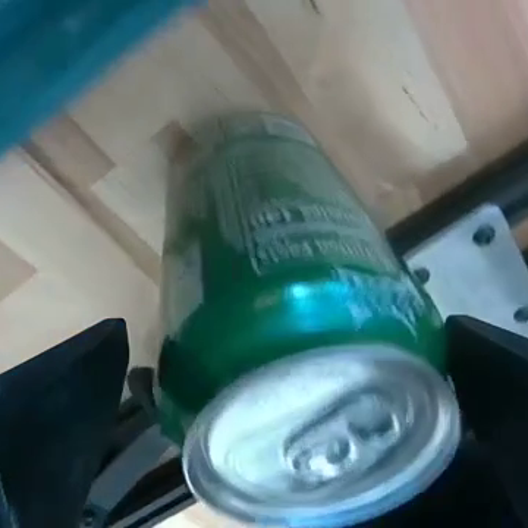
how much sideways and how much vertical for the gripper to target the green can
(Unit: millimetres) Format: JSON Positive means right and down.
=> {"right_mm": -3, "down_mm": -20}
